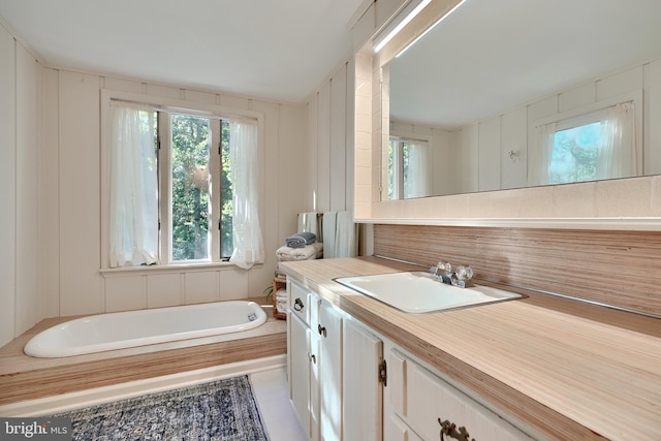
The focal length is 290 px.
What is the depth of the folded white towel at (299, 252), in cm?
238.1
